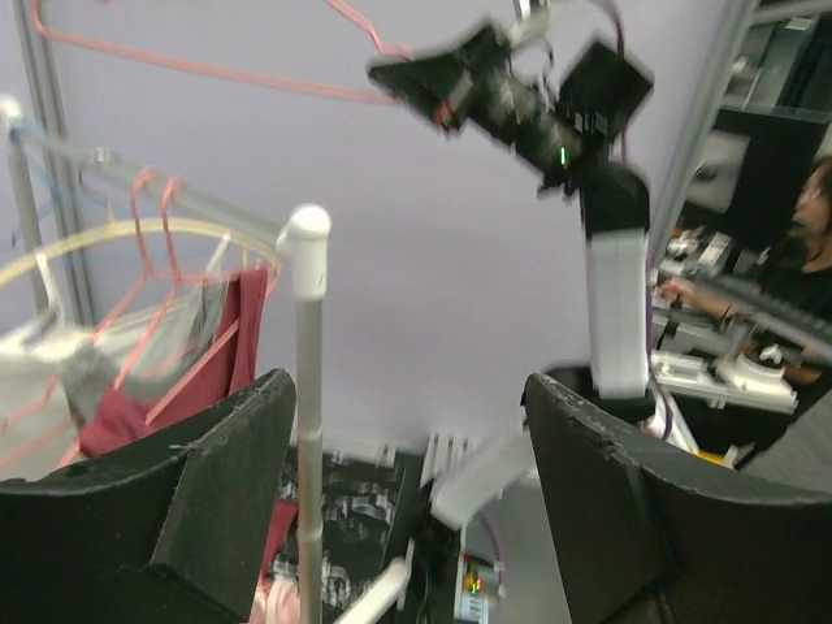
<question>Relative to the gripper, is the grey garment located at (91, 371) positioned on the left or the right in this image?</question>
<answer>left</answer>
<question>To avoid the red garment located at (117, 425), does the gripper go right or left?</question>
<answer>right</answer>
